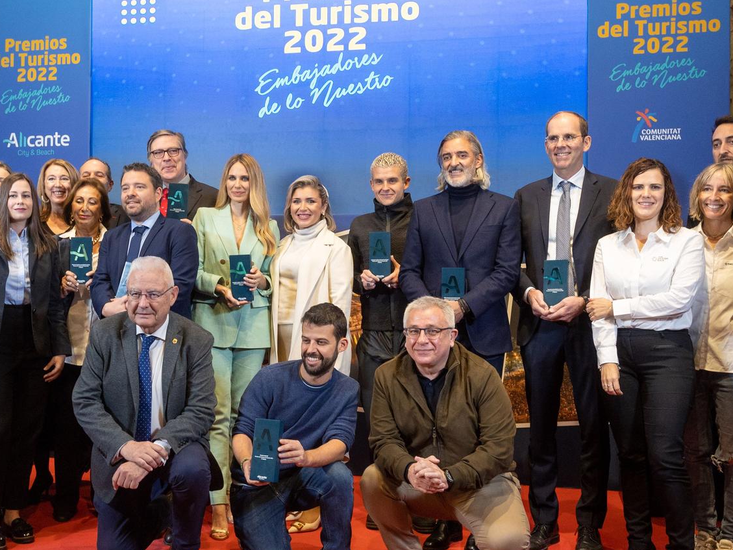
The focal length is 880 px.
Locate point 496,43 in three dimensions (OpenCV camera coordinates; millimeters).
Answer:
(742, -1320, 5102)

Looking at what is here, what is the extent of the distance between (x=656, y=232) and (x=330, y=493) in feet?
4.81

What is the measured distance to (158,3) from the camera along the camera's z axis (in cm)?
546

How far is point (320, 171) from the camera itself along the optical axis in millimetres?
5326

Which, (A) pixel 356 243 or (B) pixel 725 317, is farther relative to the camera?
(A) pixel 356 243

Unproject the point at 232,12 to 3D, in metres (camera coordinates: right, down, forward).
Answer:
(-0.82, -1.59, 5.39)

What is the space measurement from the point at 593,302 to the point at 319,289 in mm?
1122

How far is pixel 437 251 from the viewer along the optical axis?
3.57 meters

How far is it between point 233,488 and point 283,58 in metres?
3.08

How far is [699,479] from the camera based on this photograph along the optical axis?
3.31 m

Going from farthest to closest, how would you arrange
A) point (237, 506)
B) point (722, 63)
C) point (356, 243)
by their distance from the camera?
1. point (722, 63)
2. point (356, 243)
3. point (237, 506)

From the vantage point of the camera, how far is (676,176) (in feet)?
15.7

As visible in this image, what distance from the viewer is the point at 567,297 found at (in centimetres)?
338

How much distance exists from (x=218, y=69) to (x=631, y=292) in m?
3.20

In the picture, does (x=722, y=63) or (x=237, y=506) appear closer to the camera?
(x=237, y=506)

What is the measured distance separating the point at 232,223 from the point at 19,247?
888 millimetres

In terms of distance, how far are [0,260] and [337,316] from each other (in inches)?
55.6

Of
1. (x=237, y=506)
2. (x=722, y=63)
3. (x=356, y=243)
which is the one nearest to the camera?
(x=237, y=506)

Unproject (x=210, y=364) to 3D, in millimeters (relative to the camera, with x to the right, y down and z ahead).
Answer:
(-566, 326, 3147)

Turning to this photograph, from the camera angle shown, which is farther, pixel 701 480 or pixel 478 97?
pixel 478 97

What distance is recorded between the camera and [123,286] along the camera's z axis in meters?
3.61

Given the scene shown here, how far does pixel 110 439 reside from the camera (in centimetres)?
297

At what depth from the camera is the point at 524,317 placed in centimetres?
350
